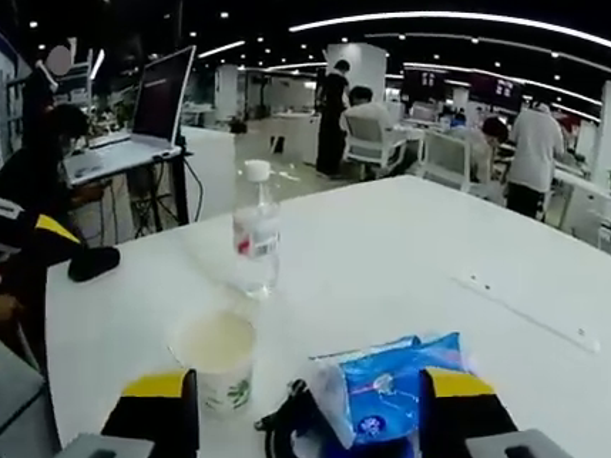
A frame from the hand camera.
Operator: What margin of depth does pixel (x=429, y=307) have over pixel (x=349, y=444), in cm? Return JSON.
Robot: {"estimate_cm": 23.4}
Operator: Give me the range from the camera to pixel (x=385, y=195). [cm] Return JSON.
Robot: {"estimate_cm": 86.5}
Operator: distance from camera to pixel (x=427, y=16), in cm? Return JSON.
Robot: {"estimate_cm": 339.1}
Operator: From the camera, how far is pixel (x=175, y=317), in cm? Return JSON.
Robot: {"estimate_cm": 34.4}
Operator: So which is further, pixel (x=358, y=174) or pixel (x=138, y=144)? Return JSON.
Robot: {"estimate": "pixel (x=358, y=174)"}
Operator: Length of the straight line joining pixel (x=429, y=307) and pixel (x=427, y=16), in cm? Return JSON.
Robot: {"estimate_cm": 475.5}
